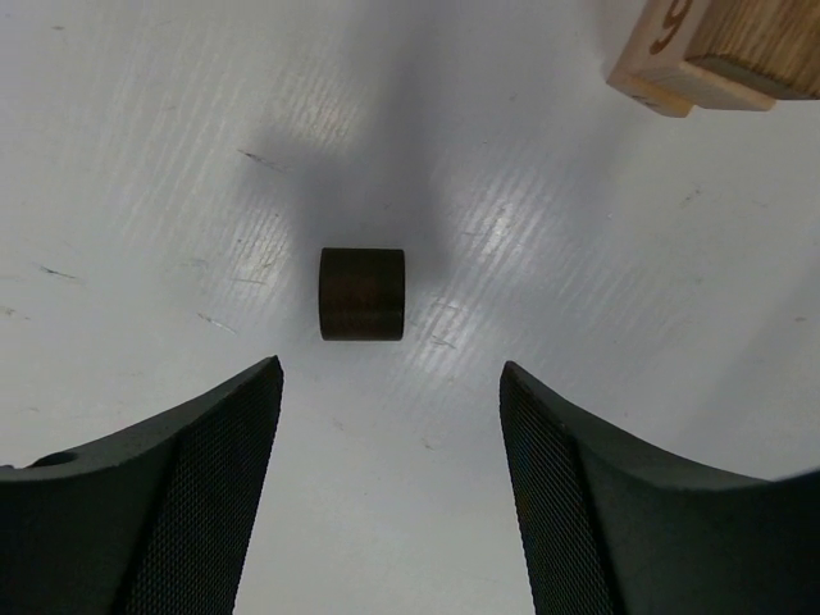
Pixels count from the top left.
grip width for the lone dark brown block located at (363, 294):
2.8 cm
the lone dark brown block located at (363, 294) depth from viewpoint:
16.7 cm
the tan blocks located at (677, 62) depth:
12.2 cm
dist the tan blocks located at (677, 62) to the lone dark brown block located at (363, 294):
10.8 cm
